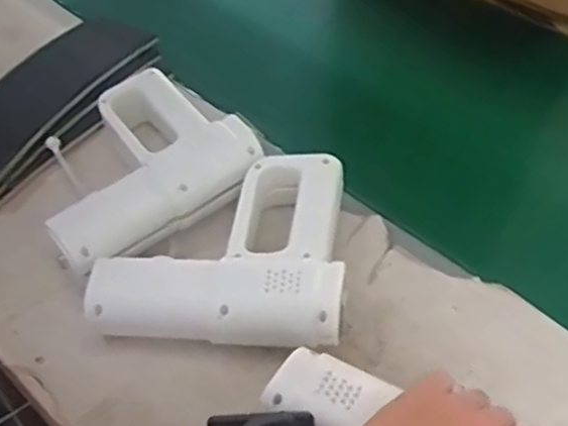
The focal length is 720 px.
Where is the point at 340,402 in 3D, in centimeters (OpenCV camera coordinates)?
(4.0, 13.3, 51.0)

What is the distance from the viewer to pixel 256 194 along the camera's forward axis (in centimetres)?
67.9

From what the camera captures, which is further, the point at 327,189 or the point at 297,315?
the point at 327,189

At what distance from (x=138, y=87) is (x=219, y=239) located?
8.22 inches

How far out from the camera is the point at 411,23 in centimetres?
110.2

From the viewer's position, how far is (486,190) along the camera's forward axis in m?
1.02

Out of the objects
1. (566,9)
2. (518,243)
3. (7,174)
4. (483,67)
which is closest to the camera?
(7,174)

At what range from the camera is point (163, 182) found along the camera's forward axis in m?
0.67

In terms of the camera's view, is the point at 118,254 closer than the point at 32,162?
Yes

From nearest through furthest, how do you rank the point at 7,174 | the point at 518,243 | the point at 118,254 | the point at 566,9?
the point at 118,254 < the point at 7,174 < the point at 566,9 < the point at 518,243

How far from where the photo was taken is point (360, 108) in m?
1.18

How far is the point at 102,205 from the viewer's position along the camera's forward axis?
0.65 metres

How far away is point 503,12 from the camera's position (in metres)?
0.95

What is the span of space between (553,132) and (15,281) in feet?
2.29

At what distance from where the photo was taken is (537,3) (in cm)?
89.8

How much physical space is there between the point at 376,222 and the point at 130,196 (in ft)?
0.76

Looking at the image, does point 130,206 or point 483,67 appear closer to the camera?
point 130,206

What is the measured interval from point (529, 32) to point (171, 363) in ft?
2.10

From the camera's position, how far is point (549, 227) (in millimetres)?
1067

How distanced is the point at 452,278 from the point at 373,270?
7.0 cm

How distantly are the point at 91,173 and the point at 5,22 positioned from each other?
0.833ft

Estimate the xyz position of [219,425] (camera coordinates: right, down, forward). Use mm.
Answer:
(-42, 137, 464)

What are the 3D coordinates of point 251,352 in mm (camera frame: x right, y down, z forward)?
(-26, 112, 577)
